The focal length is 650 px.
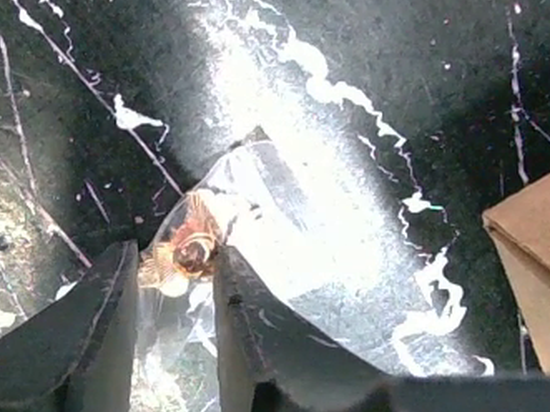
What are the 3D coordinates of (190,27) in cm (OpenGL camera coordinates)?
(-1.8, 3.8, -13.6)

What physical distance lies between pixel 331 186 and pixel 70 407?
9.7 centimetres

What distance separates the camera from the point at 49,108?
0.443 feet

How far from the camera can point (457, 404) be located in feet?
0.114

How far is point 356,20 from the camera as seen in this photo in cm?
14.4

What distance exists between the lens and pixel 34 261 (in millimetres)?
146

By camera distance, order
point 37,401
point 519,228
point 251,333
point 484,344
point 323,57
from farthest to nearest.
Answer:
1. point 484,344
2. point 323,57
3. point 519,228
4. point 251,333
5. point 37,401

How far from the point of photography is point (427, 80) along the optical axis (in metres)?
0.153

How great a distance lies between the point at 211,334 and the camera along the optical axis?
0.531 feet

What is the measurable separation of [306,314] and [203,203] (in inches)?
1.57

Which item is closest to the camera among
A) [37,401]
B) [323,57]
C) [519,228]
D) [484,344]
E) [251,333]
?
[37,401]

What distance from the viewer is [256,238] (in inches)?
6.14

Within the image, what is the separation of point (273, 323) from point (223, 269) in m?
0.028

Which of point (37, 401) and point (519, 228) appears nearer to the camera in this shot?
point (37, 401)

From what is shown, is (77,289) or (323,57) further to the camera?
(323,57)

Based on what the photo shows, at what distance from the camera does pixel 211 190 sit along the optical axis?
0.150 m

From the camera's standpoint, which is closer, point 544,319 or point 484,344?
point 544,319

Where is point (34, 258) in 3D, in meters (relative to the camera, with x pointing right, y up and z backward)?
(-0.056, -0.012, -0.145)

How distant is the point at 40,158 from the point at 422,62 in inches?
3.49

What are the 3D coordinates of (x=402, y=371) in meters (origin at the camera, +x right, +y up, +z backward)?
(0.033, -0.043, -0.178)

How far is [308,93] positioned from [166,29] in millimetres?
35

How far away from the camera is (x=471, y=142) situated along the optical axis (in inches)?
6.31

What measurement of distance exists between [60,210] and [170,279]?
3.1 cm
